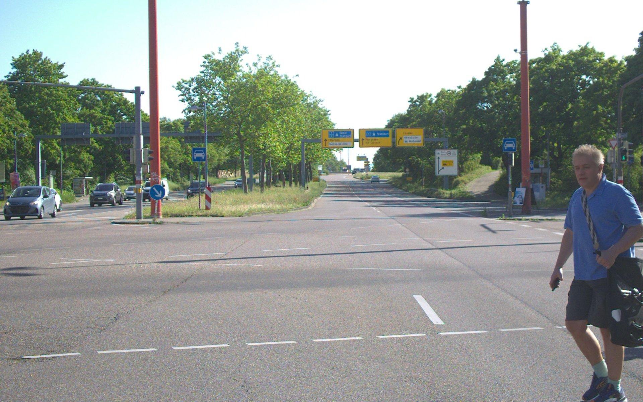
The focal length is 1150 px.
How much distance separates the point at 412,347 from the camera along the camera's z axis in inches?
435

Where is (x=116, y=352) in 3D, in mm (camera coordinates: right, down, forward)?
(-1889, 1434, 10668)

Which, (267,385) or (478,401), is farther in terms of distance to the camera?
(267,385)

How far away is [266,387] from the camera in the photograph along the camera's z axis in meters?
8.90

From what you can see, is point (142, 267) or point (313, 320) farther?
point (142, 267)

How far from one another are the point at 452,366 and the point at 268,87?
70.8m

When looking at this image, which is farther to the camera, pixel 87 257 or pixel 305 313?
pixel 87 257

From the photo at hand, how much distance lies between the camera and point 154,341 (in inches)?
448

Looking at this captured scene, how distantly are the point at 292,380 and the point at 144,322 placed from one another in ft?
13.3

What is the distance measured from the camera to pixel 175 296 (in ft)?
51.3

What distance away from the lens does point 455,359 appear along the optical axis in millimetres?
10226

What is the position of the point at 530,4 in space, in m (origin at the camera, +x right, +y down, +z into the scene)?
(10.04, -9.11, 54.64)

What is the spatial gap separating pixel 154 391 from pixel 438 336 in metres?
3.94

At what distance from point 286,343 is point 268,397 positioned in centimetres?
284

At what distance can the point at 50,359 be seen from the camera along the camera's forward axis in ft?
33.5

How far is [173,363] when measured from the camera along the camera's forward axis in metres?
9.98

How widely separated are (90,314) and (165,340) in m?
2.36

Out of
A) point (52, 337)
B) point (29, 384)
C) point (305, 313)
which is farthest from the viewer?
point (305, 313)

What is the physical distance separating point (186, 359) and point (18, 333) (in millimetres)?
2540

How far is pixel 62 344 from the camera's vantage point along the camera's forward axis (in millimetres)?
11101

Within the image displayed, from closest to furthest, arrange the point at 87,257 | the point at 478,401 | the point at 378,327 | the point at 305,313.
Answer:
the point at 478,401, the point at 378,327, the point at 305,313, the point at 87,257

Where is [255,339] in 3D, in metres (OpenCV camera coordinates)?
(-0.64, 1.42, 11.51)

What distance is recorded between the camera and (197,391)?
28.3 feet
